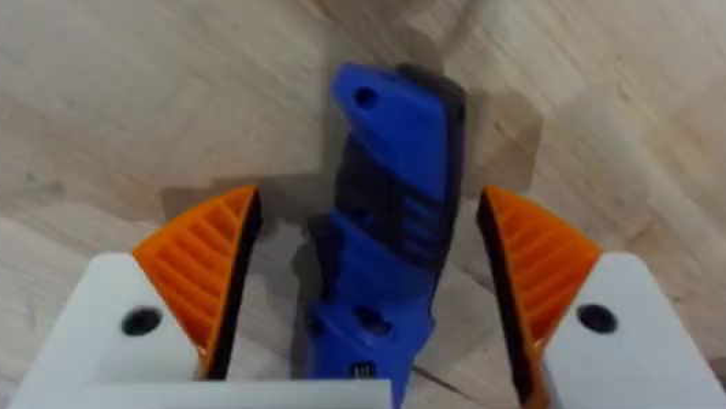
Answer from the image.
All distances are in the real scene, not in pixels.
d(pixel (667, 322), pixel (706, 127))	136 mm
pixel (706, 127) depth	225 mm
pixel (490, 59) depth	194 mm
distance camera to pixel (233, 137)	196 mm
